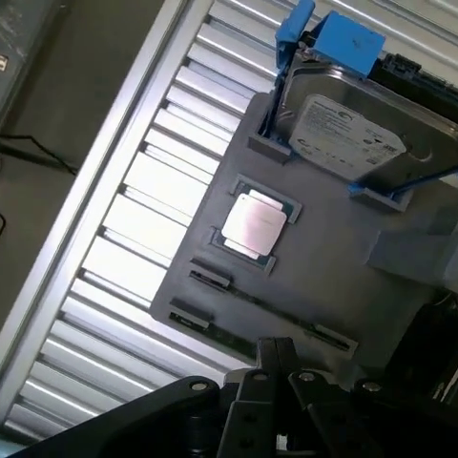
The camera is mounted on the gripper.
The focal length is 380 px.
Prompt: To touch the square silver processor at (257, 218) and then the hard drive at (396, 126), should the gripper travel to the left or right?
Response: Right

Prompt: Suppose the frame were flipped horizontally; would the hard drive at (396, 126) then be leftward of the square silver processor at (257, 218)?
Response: Yes

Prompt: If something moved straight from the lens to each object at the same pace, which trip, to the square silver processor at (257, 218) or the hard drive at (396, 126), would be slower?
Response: The square silver processor

